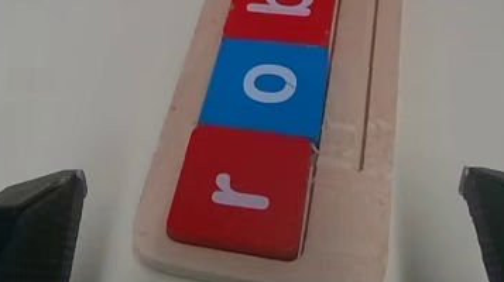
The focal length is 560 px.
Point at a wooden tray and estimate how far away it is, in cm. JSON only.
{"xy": [340, 265], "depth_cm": 12.5}
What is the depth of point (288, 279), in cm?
12.4
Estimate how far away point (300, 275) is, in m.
0.125
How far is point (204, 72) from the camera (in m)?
0.161
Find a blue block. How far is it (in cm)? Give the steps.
Position in the image: (268, 85)
Endpoints: (212, 76), (326, 96)
Size in the image = sqrt((326 - 212)^2 + (96 - 76)^2) = 116 px
Physical size: about 3.2 cm
Depth = focal length * physical size / size in the image = 560 * 3.2 / 116 = 15.4 cm
